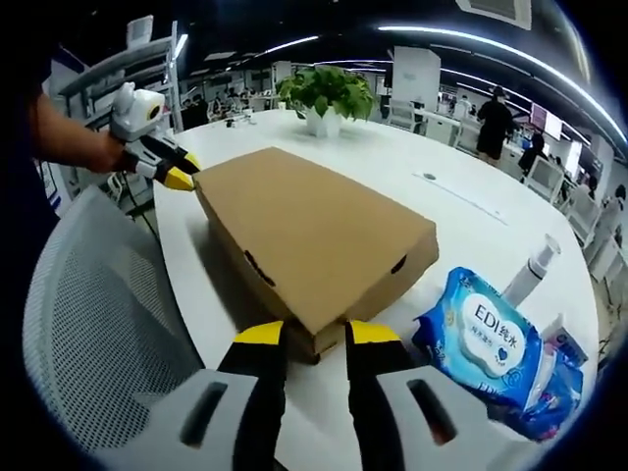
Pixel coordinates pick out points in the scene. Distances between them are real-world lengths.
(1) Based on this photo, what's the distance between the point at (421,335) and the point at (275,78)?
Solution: 7.27 m.
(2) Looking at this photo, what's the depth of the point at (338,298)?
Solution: 0.12 m.
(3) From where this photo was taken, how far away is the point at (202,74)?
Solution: 4.42 m.
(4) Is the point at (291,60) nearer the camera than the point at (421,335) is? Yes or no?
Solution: No.
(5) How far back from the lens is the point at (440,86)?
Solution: 3.80 m.
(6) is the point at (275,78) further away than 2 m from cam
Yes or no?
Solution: Yes.
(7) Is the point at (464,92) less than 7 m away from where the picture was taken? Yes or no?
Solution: Yes.
